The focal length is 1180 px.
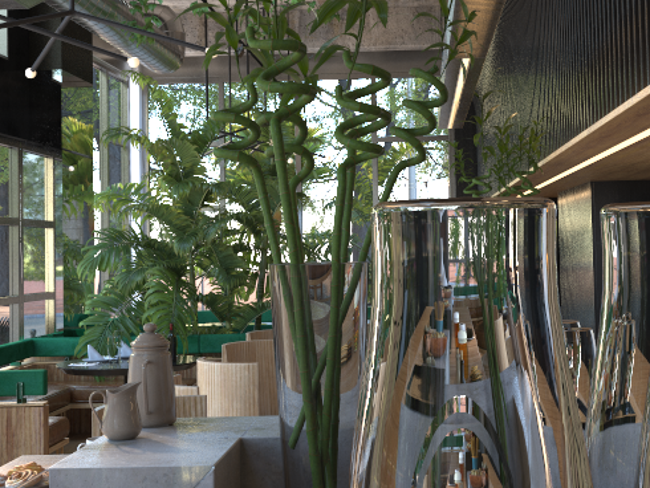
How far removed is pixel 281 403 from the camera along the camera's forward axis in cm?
233

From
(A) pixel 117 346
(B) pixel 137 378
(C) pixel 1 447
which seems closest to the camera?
(B) pixel 137 378

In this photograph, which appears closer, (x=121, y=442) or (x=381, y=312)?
(x=381, y=312)

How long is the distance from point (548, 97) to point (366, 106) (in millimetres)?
4337

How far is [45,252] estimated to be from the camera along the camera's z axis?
10836 millimetres

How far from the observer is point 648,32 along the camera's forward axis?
3.54 m

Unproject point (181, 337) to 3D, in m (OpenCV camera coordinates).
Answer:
(-1.25, 0.81, 10.42)

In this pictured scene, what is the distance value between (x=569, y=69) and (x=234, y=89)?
9.88 meters

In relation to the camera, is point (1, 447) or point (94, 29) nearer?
point (1, 447)

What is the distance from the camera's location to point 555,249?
483mm

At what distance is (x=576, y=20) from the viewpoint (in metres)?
5.15

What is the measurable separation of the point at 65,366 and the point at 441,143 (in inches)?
277

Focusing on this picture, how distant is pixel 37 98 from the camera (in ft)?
35.6

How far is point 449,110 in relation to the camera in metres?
6.24

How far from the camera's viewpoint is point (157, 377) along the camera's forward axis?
272cm

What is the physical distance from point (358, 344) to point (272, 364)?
158 inches

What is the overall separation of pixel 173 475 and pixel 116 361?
23.0 feet

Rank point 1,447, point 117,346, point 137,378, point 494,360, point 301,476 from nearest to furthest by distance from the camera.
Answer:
point 494,360 < point 301,476 < point 137,378 < point 1,447 < point 117,346

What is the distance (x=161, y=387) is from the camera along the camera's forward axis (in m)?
2.73

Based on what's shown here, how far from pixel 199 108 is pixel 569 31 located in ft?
33.1

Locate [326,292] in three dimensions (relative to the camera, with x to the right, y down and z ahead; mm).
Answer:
(5, 92, 2271)

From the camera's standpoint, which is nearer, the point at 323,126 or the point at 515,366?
the point at 515,366

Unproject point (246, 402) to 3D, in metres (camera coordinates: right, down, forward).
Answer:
(-0.33, 0.67, 5.03)
